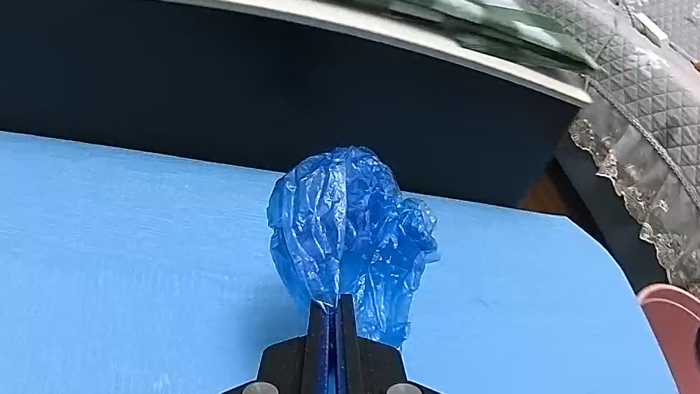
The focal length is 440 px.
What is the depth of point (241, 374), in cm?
16.8
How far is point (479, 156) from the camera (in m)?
0.269
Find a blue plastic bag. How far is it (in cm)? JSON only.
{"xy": [346, 231], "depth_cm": 12.9}
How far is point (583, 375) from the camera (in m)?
0.210
